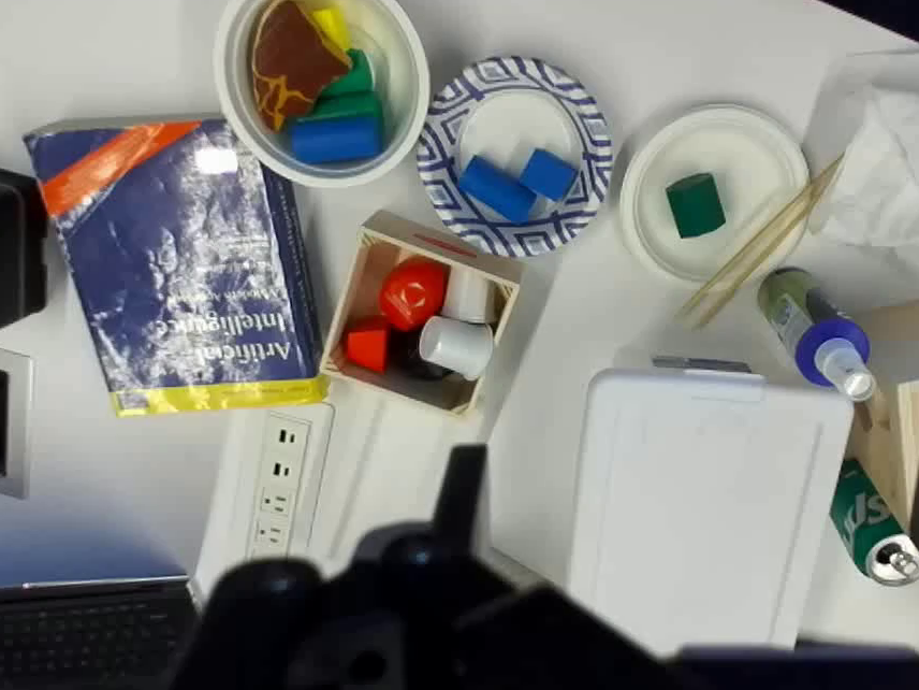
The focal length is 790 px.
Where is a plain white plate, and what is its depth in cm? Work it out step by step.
Position in the image: (750, 135)
Opposite edges: (634, 253), (772, 118)
Span in pixels = √((772 − 634)² + (253 − 118)²) = 193 px
Physical span ≈ 15.1 cm
Distance = focal length × physical span ÷ span in pixels = 790 × 15.1 ÷ 193 = 61.8 cm
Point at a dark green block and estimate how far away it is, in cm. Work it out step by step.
Position in the image: (696, 204)
Opposite edges: (686, 176), (705, 233)
Span in pixels = √((705 − 686)² + (233 − 176)²) = 60 px
Physical span ≈ 4.8 cm
Distance = focal length × physical span ÷ span in pixels = 790 × 4.8 ÷ 60 = 63.2 cm
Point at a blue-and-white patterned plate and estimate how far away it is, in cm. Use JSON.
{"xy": [593, 130], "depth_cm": 61.4}
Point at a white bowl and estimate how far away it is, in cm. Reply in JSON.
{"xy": [230, 61], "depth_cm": 57.1}
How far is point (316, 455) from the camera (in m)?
0.754
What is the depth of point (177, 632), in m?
0.815
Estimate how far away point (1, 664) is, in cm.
83.7
